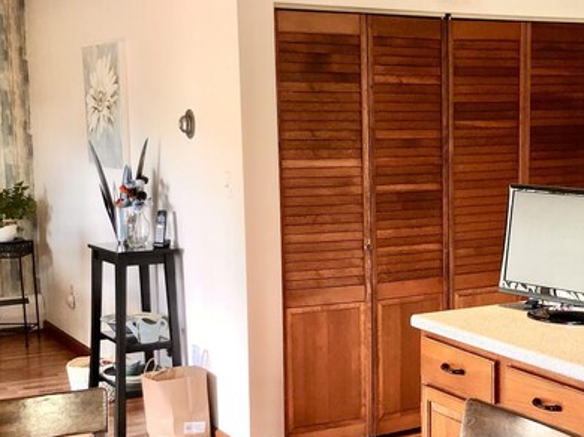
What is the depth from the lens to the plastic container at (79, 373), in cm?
513.3
